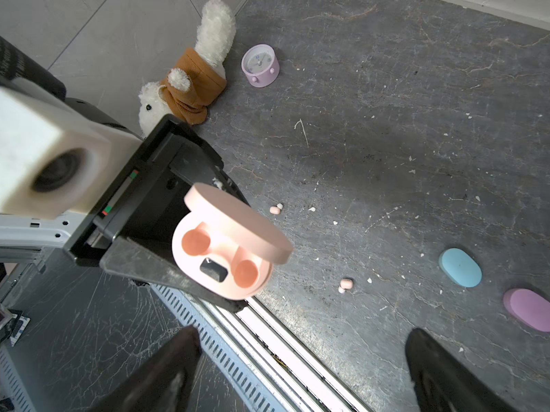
With the camera turning leftward, would whatever is at the centre of the current view leave the shot later or earlier than the lilac case seen at 531,309? Answer: Later.
Panning which way, right or left, would bring the lilac case seen at 531,309 through the centre of the view before it exits? Answer: Right.
Which side of the frame should the arm head for if it wants to avoid the blue case seen at 460,267: left or right? Answer: Left.
